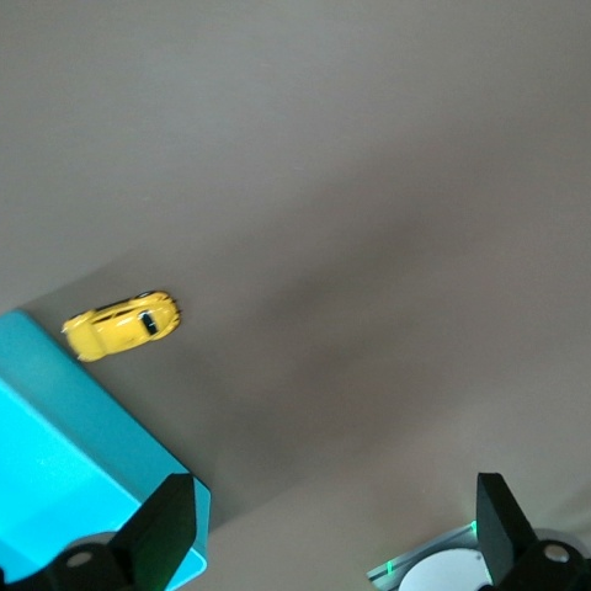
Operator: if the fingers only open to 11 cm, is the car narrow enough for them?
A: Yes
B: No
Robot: A
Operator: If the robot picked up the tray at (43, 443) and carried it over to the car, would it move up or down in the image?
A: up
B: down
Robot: A
